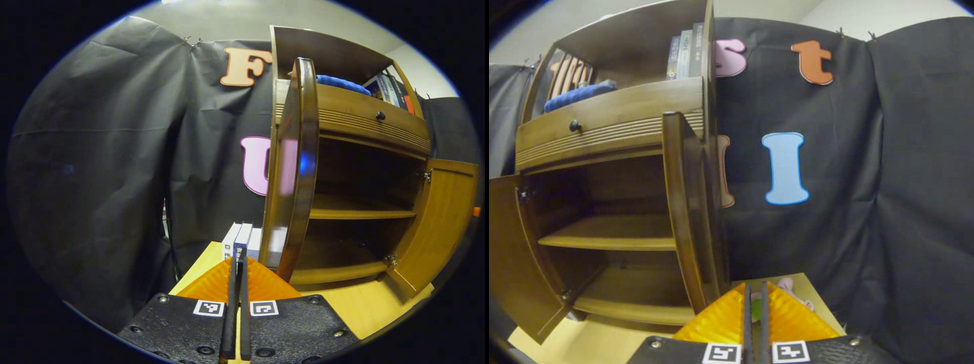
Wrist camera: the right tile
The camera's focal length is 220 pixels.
<question>How far is the open shoe cabinet near <613, 219> from me, looking through this camera (centimetres)? No need to be exact. Number only.</question>
<answer>63</answer>
<question>Work out how far the spot at pixel <789, 218> is from the camera's viewpoint. (in centimetres) No need to be exact. Number only.</question>
<answer>79</answer>
<question>Looking at this photo, what's the depth of the spot at pixel <910, 94> (centimetres)? No need to be exact. Number only.</question>
<answer>53</answer>
<question>How far is the open shoe cabinet near <613, 219> to the spot at pixel <735, 173> (centimetres)? No need to be exact. Number only.</question>
<answer>47</answer>
<question>how far is it the spot at pixel <910, 94> to the spot at pixel <841, 154>
(in centimetres) No need to be exact. Number only.</question>
<answer>43</answer>
